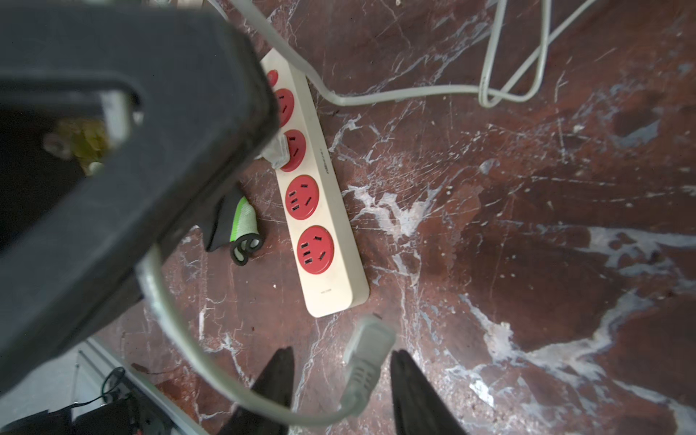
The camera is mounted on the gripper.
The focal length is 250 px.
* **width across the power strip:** 5.2cm
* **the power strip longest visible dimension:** 24.6cm
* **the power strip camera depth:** 19.2cm
